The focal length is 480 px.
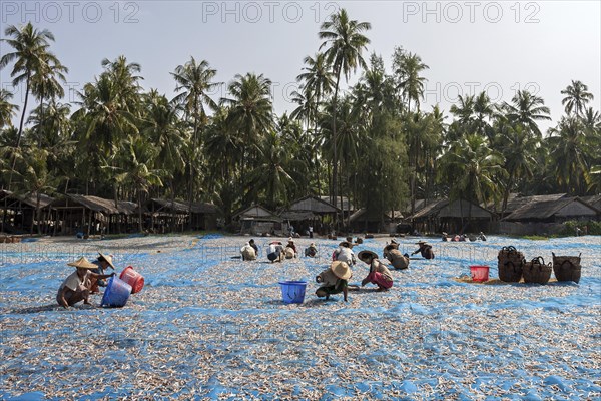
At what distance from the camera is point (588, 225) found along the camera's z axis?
40.5 m

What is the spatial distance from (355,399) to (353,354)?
148cm

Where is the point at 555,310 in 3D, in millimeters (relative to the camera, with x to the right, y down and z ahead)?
(4991, 2147, 9469)

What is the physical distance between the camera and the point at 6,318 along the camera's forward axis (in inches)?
332

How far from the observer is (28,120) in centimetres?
5406

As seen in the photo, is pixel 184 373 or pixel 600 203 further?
pixel 600 203

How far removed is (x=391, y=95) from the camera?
53.4 m

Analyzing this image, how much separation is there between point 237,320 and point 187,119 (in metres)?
53.0

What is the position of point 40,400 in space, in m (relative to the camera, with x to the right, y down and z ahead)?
(-2.63, 2.02, 4.89)

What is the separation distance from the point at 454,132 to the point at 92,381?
58.5 meters

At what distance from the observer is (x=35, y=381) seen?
17.8ft

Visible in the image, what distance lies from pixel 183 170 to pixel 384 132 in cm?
2052

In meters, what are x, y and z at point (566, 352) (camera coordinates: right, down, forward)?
(3.66, 2.09, 6.66)

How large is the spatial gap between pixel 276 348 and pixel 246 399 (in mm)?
1791

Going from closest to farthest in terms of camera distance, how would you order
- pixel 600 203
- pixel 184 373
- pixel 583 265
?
1. pixel 184 373
2. pixel 583 265
3. pixel 600 203

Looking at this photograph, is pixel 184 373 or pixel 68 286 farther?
pixel 68 286

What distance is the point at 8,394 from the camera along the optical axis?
5.07 m

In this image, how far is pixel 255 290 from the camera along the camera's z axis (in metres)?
11.9

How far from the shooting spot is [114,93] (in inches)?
1638

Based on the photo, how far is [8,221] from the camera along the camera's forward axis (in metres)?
47.4

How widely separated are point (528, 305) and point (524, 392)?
5.14 metres

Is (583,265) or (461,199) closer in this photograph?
(583,265)

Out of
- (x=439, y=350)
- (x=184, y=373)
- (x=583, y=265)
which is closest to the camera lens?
(x=184, y=373)
